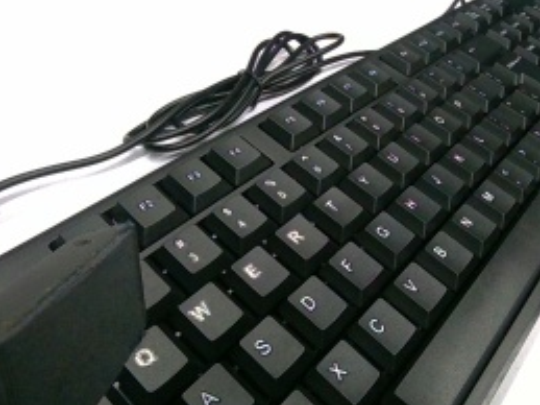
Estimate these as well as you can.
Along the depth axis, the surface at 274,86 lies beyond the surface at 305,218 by 0.067 m.
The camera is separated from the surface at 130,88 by 0.222 m.
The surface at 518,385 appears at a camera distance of 0.138 m.
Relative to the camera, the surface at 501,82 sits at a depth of 0.223 m.
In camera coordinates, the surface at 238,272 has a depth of 0.137 m.
